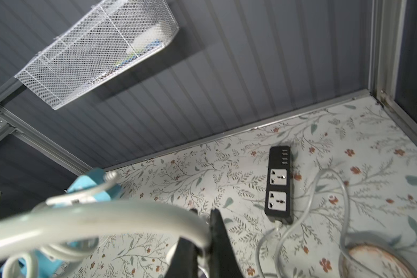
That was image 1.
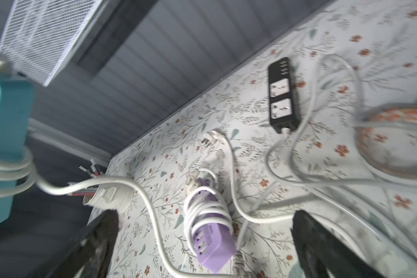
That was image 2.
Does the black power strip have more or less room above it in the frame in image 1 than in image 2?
More
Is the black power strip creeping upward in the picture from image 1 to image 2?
Yes
